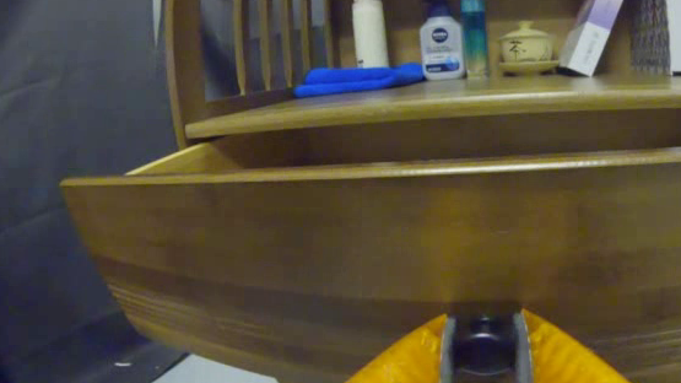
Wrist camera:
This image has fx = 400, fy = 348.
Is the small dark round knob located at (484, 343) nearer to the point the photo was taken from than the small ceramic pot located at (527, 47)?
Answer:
Yes.
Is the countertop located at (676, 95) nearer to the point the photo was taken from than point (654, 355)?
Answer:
No.
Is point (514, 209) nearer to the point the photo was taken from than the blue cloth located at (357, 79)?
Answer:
Yes.
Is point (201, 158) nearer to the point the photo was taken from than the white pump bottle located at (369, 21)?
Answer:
Yes.
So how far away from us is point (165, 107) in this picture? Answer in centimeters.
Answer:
Around 109.5 cm.
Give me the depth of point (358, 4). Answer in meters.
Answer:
Around 0.504 m.
